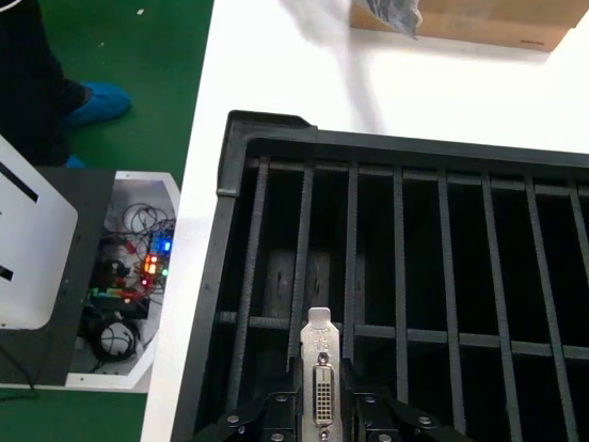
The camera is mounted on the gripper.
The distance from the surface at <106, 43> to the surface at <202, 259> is 1.493 m.
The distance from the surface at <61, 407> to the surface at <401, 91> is 1.135 m.
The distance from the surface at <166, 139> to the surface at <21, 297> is 0.769 m.
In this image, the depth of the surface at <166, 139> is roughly 1.427 m.
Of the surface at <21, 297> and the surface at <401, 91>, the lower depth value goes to the surface at <401, 91>.
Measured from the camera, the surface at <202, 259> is 0.468 m away.
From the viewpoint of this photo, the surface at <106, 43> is 1.606 m away.
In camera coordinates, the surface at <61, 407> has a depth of 1.085 m.
